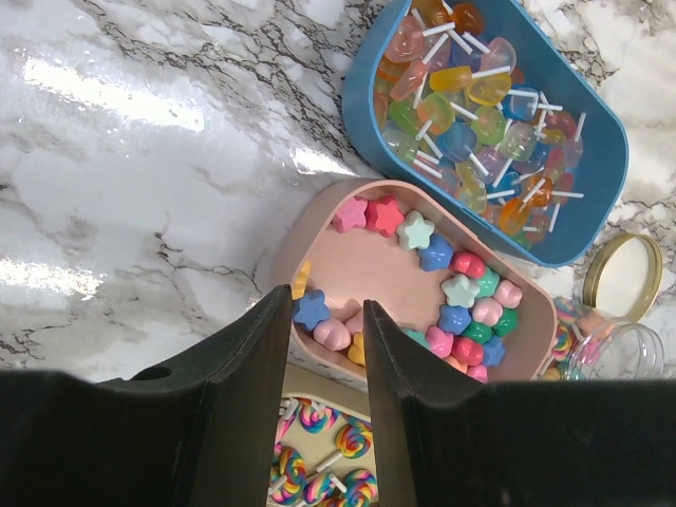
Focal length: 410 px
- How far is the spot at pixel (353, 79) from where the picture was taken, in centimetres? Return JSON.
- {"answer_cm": 20.4}
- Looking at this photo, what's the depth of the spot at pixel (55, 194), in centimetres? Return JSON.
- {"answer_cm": 18.7}
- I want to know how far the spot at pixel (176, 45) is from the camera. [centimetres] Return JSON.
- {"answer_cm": 19.1}
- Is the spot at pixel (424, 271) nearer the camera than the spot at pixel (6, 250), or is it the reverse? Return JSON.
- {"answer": "spot at pixel (6, 250)"}
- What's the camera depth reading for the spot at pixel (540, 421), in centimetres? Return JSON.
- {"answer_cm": 3.5}
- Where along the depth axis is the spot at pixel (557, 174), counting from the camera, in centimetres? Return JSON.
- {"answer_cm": 27.5}
